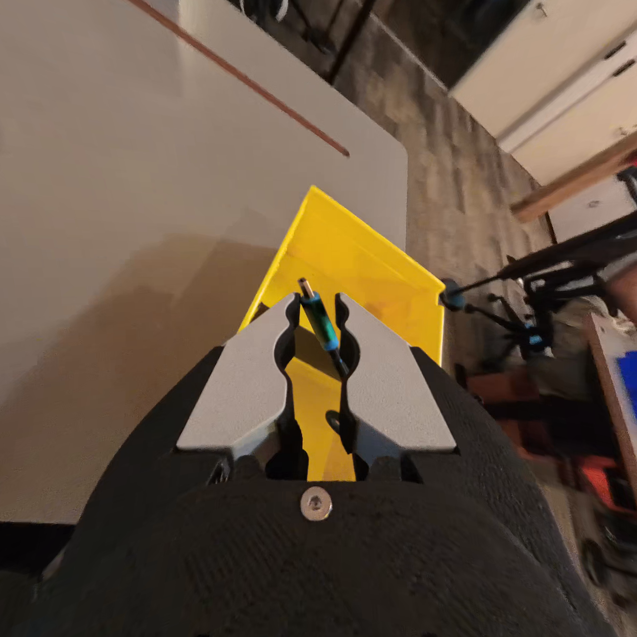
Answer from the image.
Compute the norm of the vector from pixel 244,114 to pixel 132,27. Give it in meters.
0.161 meters.
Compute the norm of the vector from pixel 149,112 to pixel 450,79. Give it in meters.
4.140 meters.
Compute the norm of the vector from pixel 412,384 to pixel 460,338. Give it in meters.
1.894 meters.
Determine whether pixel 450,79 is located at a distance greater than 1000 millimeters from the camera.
Yes.
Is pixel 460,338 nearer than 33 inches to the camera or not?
No.
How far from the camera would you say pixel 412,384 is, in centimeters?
8.0 centimeters.
